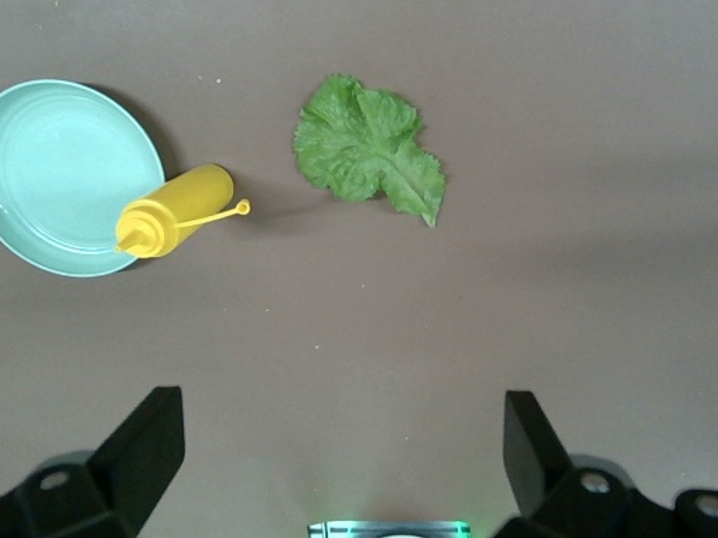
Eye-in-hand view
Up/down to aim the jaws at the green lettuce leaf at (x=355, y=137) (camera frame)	Up
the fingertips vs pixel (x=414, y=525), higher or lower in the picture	Higher
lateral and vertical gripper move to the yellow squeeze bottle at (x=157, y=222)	15.5 cm to the left, 1.9 cm up
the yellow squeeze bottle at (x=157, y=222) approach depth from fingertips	24.3 cm
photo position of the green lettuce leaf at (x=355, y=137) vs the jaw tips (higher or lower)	Higher
